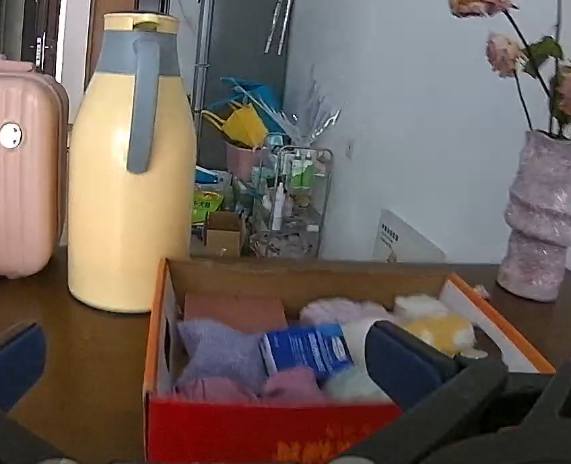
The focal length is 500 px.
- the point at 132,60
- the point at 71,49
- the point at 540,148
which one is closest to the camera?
the point at 132,60

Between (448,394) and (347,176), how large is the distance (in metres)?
2.014

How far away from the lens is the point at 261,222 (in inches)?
92.68

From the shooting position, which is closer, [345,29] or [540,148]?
[540,148]

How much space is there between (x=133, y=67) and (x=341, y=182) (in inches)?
67.23

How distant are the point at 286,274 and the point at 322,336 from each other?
10.9 cm

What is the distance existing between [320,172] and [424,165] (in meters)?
0.786

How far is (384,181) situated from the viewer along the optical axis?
1732mm

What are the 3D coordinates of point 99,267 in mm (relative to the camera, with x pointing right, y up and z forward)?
(-191, -38, 494)

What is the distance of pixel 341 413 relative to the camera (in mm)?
315

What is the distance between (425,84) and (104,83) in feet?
4.018

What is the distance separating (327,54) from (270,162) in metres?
0.606

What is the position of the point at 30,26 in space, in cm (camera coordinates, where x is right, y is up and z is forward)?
(-203.3, 167.4, 346.3)

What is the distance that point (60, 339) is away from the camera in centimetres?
44.0

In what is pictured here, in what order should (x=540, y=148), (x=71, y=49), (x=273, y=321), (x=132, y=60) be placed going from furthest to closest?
1. (x=71, y=49)
2. (x=540, y=148)
3. (x=273, y=321)
4. (x=132, y=60)

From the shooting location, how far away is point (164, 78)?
1.536ft

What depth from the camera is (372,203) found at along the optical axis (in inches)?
71.93

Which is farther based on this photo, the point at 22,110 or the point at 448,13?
the point at 448,13

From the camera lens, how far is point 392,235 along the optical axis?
162.2 centimetres

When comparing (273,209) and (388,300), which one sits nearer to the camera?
(388,300)

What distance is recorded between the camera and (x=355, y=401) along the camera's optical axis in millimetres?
321

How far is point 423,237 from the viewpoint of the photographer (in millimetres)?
1448

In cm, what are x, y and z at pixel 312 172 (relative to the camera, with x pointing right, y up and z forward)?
(11.6, 24.6, 210.2)
